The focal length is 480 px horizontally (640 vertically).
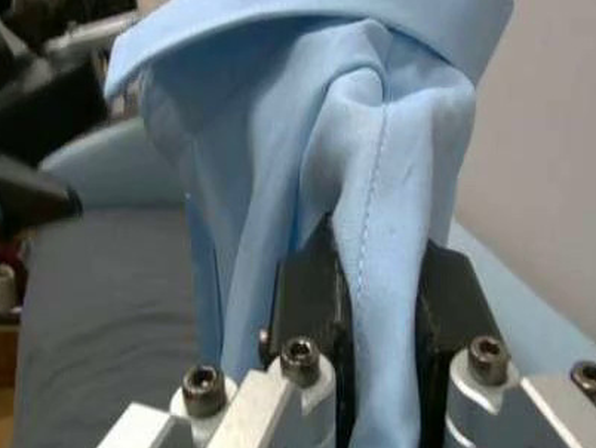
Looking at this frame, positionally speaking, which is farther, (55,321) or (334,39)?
(55,321)

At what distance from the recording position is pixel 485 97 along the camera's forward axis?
2.514ft

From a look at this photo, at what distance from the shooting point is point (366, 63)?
0.455 feet

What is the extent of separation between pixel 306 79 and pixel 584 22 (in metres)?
0.612

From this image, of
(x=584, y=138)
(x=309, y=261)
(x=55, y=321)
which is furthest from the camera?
(x=55, y=321)

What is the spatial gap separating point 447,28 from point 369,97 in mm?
35

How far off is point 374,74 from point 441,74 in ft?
0.079

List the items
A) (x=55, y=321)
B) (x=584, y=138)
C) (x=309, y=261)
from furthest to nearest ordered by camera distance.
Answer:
(x=55, y=321)
(x=584, y=138)
(x=309, y=261)

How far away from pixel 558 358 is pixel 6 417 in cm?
144.9

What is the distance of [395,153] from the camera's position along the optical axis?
0.124 m

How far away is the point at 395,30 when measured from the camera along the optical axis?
0.147 m

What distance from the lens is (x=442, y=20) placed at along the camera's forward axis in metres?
0.148

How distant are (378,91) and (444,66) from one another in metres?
0.027

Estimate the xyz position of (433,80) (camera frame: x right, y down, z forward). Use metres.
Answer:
(0.041, -0.032, 0.146)

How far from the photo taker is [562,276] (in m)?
0.663

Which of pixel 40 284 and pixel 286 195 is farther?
pixel 40 284

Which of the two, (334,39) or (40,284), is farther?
(40,284)

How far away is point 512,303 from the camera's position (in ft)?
2.294

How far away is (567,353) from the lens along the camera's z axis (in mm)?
621

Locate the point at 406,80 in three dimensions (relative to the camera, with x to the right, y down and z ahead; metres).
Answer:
(0.032, -0.032, 0.143)

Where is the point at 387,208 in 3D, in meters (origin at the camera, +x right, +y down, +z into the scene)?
(0.022, -0.003, 0.119)

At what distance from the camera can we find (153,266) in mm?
1220

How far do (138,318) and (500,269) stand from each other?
0.744 meters
